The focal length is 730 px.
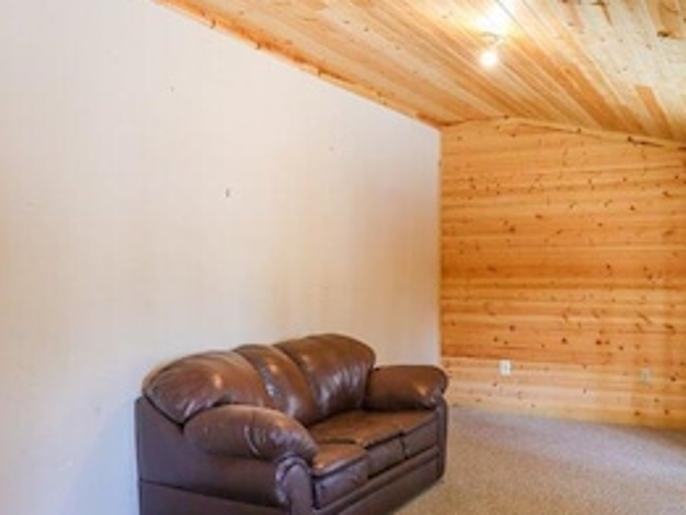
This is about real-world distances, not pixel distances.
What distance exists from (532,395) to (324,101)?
133 inches

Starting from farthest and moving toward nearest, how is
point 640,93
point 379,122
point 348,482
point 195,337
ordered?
1. point 379,122
2. point 640,93
3. point 195,337
4. point 348,482

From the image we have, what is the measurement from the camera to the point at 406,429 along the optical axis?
13.0 ft

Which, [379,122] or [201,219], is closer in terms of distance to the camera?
[201,219]

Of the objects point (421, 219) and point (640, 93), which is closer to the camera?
point (640, 93)

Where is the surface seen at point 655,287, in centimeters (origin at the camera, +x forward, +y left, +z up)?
(645, -263, -29)

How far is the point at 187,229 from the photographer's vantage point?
3.92 metres

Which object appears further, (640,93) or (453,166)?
(453,166)

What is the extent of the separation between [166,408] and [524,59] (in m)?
2.83

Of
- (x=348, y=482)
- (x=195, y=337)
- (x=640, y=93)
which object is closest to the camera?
(x=348, y=482)

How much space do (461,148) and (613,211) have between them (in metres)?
1.53

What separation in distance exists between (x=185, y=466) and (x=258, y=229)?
5.78 feet

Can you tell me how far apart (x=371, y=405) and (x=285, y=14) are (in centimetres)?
231

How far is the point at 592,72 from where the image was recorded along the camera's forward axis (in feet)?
14.5

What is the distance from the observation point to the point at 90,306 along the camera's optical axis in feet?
10.7

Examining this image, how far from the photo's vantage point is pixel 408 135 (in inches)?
267

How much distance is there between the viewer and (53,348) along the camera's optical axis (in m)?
3.06

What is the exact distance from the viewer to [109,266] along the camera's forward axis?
3.37m

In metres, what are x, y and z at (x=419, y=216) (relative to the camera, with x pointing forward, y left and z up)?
(6.96, -0.69, 0.35)

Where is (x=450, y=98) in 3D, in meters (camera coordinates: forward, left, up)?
(6.14, -0.85, 1.26)

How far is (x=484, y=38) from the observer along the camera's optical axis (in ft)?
13.2

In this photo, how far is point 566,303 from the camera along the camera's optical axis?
22.2 ft

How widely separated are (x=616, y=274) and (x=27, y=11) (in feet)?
17.2
